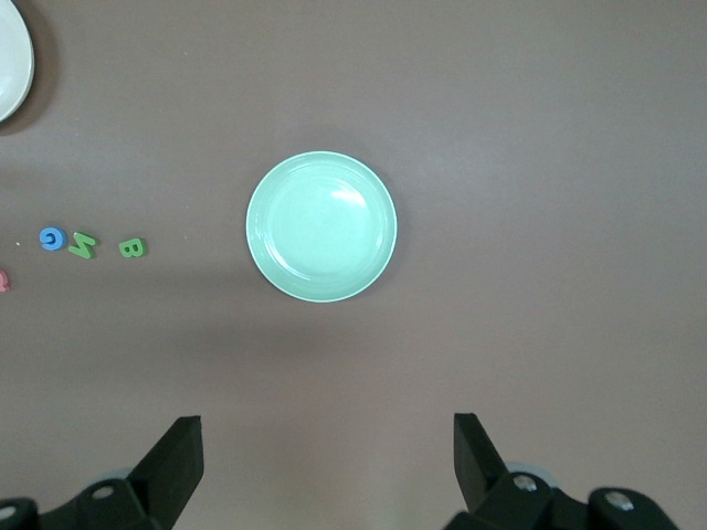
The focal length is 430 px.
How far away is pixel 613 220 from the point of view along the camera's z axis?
1.906ft

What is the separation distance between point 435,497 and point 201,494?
0.35 m

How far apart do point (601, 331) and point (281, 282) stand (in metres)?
0.46

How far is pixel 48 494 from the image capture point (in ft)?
2.11

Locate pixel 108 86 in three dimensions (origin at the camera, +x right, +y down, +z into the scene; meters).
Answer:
(-0.330, -0.240, 0.565)

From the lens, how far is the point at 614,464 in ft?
2.06

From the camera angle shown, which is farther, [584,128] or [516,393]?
[516,393]

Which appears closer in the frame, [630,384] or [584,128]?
[584,128]

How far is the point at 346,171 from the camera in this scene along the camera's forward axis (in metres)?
0.57

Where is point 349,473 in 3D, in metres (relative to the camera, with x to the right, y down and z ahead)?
(-0.009, 0.307, 0.632)

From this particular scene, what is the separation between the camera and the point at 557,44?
553 mm

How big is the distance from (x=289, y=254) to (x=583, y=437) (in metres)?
0.50

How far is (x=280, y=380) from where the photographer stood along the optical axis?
0.61 m

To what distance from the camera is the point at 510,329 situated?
602 mm

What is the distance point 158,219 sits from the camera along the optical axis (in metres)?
0.59

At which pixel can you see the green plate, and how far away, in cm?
(320, 228), 58.4 cm

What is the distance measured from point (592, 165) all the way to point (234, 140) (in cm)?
48.3
